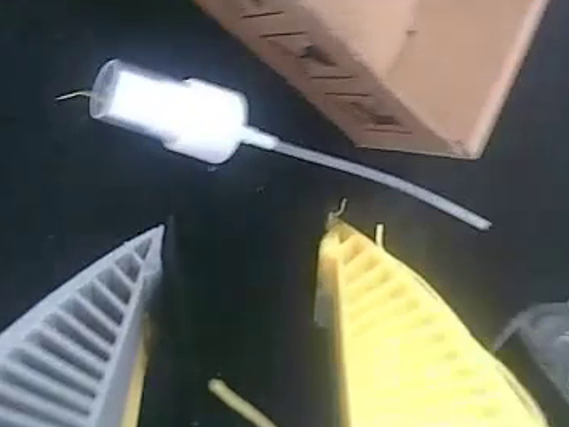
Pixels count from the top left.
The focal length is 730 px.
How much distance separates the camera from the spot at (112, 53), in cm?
22.1
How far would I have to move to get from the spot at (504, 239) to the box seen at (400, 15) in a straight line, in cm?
11.9
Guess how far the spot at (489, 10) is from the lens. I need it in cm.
26.2
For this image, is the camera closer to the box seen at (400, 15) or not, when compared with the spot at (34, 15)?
no
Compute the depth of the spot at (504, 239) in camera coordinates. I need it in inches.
13.4
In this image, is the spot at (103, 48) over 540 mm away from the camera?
no
